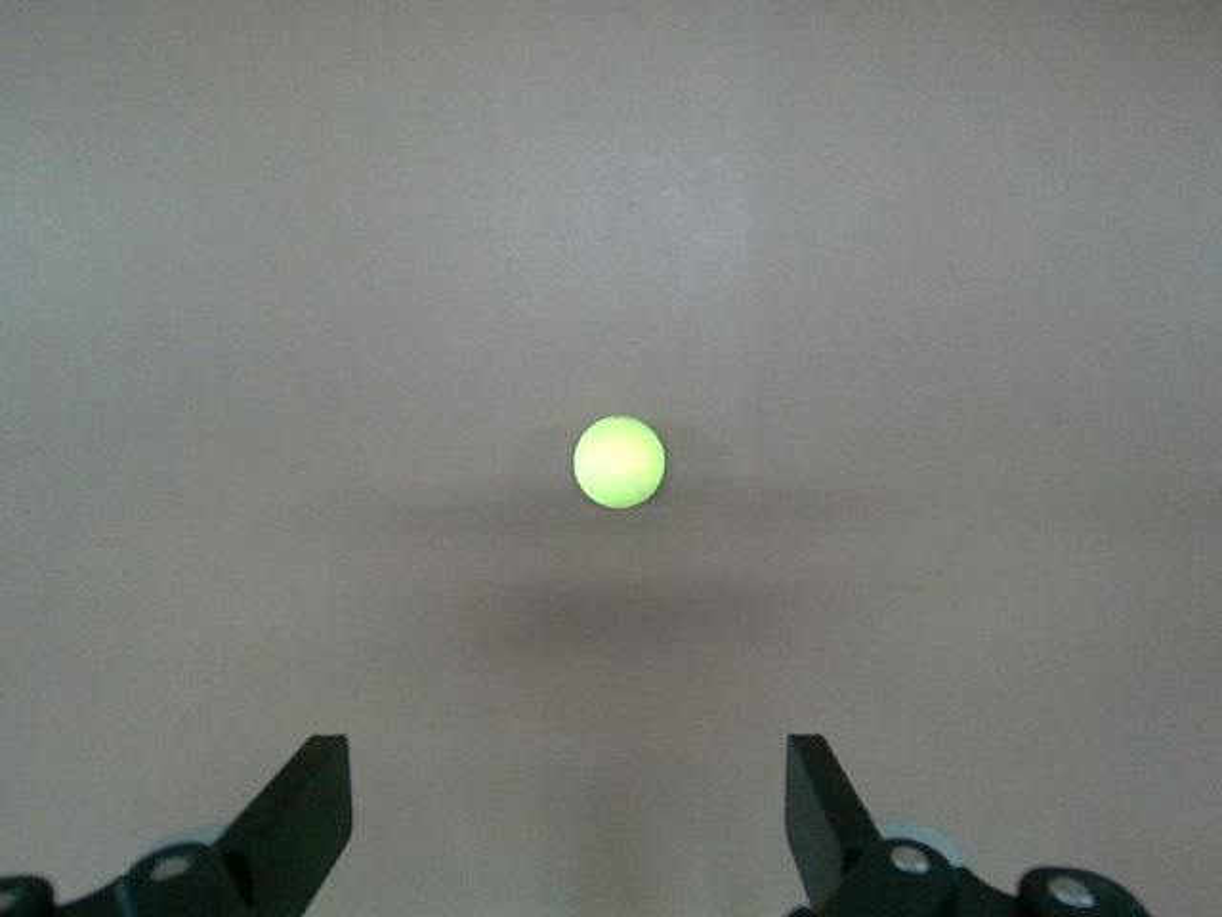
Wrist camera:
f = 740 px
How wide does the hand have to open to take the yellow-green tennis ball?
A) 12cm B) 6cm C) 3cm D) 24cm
B

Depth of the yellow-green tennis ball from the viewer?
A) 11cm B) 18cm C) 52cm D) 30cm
C

